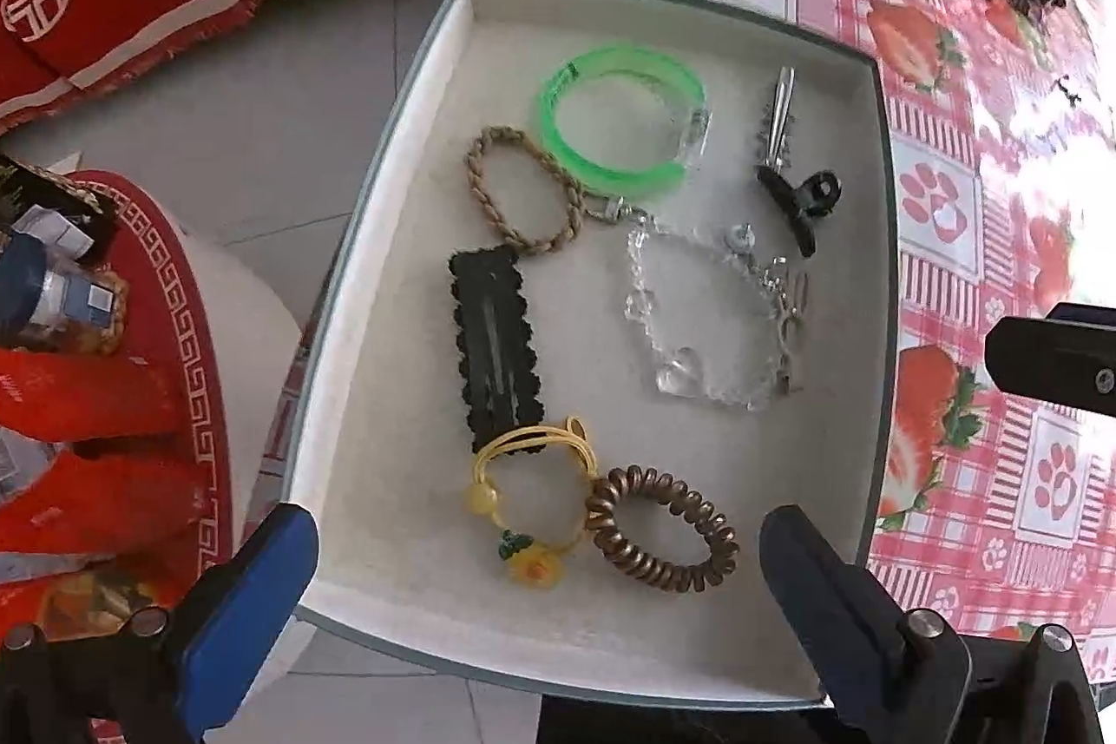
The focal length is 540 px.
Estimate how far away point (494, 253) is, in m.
0.205
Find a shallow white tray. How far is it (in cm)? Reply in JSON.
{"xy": [410, 578], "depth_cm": 19.2}
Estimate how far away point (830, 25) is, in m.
0.238
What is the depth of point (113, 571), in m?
0.329
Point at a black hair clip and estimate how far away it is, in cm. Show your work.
Position in the image: (501, 382)
Opposite edges: (477, 250), (508, 430)
Size in pixels = sqrt((508 - 477)^2 + (430 - 250)^2) = 183 px
Real size: about 7.0 cm
Depth = focal length * real size / size in pixels = 540 * 7.0 / 183 = 20.7 cm
